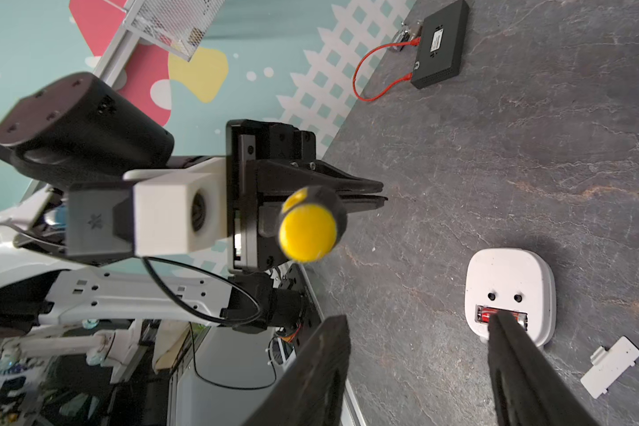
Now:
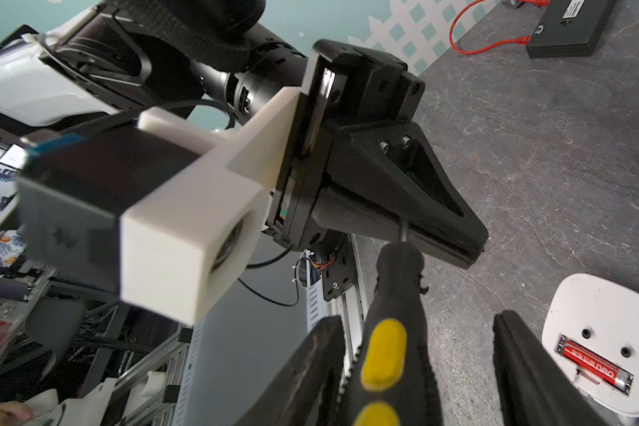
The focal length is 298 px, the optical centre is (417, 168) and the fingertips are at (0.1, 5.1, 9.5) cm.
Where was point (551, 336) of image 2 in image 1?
[471, 309]
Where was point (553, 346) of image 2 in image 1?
[473, 317]
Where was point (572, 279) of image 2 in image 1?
[475, 257]
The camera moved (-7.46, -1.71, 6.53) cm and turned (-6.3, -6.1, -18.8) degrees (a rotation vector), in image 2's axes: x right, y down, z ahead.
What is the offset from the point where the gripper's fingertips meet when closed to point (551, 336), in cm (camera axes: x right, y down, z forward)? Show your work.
Same point in image 1: (471, 309)
Lens distortion: small
Without the rotation = (471, 309) rotated by (6.3, 6.1, 18.8) degrees = (458, 288)
Disparity in x = 458 - 551 = -93 px
Pixels from centre = 458 - 417 = 41 px
Depth = (focal length * move right - pixels from centre * move ahead) / disparity = (298 * (-7.46) - 41 * 6.53) / (-93) = (-2223.08 - 267.73) / (-93) = -2490.81 / (-93) = 26.8 cm
Right of the camera ~ 12.1 cm
Down from the camera ~ 14.1 cm
Offset = (right, down, depth) - fingertips = (12.1, 14.1, 26.8) - (0.1, 5.1, 9.5) = (12.0, 9.0, 17.3) cm
Is that point where the fingertips would close? no
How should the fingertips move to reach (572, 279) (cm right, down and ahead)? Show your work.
Same point in image 1: (475, 257)
Lens distortion: small
Without the rotation = (475, 257) rotated by (6.3, 6.1, 18.8) degrees = (479, 243)
Disparity in x = 479 - 572 = -93 px
Pixels from centre = 479 - 417 = 62 px
Depth = (focal length * move right - pixels from centre * move ahead) / disparity = (298 * (-7.46) - 62 * 6.53) / (-93) = (-2223.08 - 404.86) / (-93) = -2627.94 / (-93) = 28.3 cm
Right of the camera ~ 14.8 cm
Down from the camera ~ 9.8 cm
Offset = (right, down, depth) - fingertips = (14.8, 9.8, 28.3) - (0.1, 5.1, 9.5) = (14.7, 4.7, 18.8) cm
Is that point where the fingertips would close? no
